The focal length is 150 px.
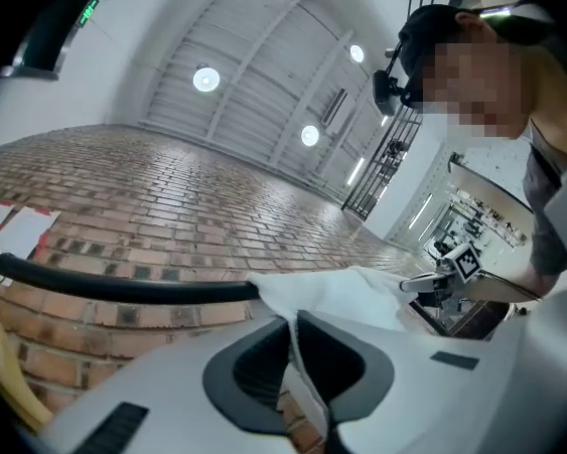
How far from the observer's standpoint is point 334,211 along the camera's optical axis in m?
2.823

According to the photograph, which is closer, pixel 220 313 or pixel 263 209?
pixel 220 313

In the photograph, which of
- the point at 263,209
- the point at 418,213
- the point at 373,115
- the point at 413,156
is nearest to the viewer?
the point at 263,209

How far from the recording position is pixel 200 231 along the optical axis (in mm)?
550

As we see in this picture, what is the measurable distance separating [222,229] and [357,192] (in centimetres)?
482.5

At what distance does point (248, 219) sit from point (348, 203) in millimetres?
4043

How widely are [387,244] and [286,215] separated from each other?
9.113 ft

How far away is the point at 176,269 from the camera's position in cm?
36.1

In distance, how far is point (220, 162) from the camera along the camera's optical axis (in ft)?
6.516

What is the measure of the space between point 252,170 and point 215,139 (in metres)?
1.898

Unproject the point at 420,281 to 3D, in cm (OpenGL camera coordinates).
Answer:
(29.6, -11.6, -24.4)

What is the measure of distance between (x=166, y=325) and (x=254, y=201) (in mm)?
996

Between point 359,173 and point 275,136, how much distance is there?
373.5cm

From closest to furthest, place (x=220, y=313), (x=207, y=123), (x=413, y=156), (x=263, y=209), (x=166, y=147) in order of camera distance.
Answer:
(x=220, y=313) < (x=263, y=209) < (x=166, y=147) < (x=413, y=156) < (x=207, y=123)

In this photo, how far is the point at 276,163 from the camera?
449.8 centimetres

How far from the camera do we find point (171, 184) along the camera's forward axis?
758mm

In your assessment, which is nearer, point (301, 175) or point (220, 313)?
point (220, 313)

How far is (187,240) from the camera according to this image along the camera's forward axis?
47.5 cm

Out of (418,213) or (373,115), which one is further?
(373,115)

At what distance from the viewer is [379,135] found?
5.173 meters

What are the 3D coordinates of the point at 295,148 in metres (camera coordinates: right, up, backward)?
(0.360, 2.508, -4.559)

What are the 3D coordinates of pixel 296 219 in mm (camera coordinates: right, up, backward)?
(106, 58, -1230)

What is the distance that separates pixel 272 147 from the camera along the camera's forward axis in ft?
14.049
